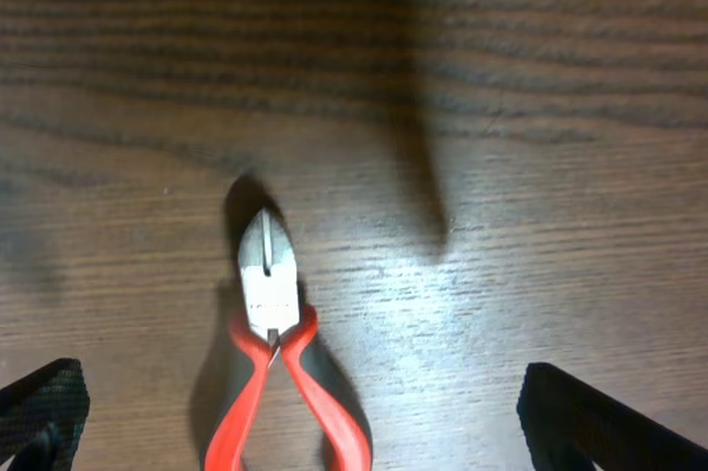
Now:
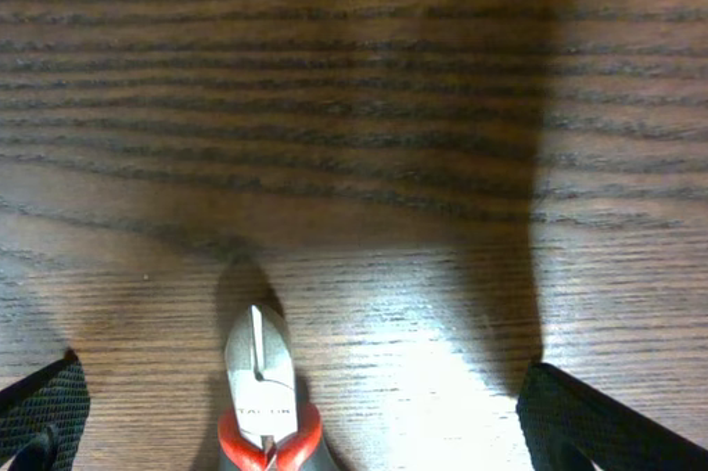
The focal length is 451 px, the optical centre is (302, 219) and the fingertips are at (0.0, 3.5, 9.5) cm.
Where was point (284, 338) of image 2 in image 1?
[289, 238]
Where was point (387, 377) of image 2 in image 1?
[370, 279]
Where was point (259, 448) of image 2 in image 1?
[266, 341]
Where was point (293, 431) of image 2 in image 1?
[295, 323]
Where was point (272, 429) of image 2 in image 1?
[277, 322]
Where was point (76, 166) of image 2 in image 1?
[107, 89]
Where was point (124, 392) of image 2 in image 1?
[142, 303]
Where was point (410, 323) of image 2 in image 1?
[390, 229]
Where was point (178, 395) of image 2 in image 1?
[189, 304]
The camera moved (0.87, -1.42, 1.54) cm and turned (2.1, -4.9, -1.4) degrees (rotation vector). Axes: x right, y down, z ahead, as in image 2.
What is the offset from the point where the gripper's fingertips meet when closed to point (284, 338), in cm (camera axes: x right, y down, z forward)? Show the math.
In image 1: (289, 238)
Lens distortion: small
Corrected for the turn = (289, 238) rotated by (-2.1, 4.9, 1.4) degrees = (327, 255)
Disparity in y = 255 - 338 = -83 px
Pixels from centre = 255 - 219 = 36 px
Depth = (focal length × move down - pixels from centre × move ahead) / disparity = (451 × (-1.42) - 36 × 1.54) / (-83) = (-640.42 - 55.44) / (-83) = -695.86 / (-83) = 8.4 cm
Right of the camera = (x - centre x) × depth / focal length = (284 - 302) × 8.4 / 451 = -0.3 cm
Down from the camera = (y - centre y) × depth / focal length = (338 - 219) × 8.4 / 451 = 2.2 cm
From the fingertips = (right, down, depth) - fingertips = (-0.3, 2.2, 8.4) - (0.0, 3.5, 9.5) = (-0.3, -1.3, -1.1) cm
Between the fingers? maybe
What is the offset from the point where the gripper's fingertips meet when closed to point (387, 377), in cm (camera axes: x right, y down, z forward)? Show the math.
In image 1: (370, 279)
Lens distortion: small
Corrected for the turn = (370, 279) rotated by (-2.1, 4.9, 1.4) degrees = (409, 299)
Disparity in y = 299 - 377 = -78 px
Pixels from centre = 299 - 219 = 80 px
Depth = (focal length × move down - pixels from centre × move ahead) / disparity = (451 × (-1.42) - 80 × 1.54) / (-78) = (-640.42 - 123.2) / (-78) = -763.62 / (-78) = 9.8 cm
Right of the camera = (x - centre x) × depth / focal length = (387 - 302) × 9.8 / 451 = 1.8 cm
Down from the camera = (y - centre y) × depth / focal length = (377 - 219) × 9.8 / 451 = 3.4 cm
From the fingertips = (right, down, depth) - fingertips = (1.8, 3.4, 9.8) - (0.0, 3.5, 9.5) = (1.8, -0.1, 0.3) cm
Between the fingers? yes
